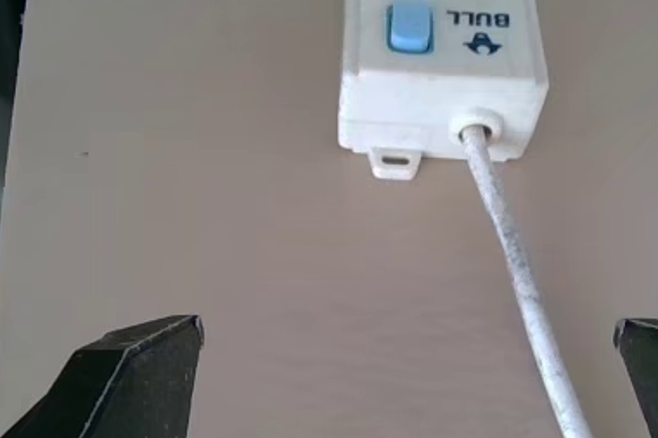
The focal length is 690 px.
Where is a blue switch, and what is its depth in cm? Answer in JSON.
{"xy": [409, 14], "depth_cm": 20.5}
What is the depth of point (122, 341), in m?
0.080
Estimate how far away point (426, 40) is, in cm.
20.1
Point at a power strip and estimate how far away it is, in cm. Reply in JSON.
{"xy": [444, 57], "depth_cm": 20.3}
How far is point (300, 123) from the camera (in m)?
0.241
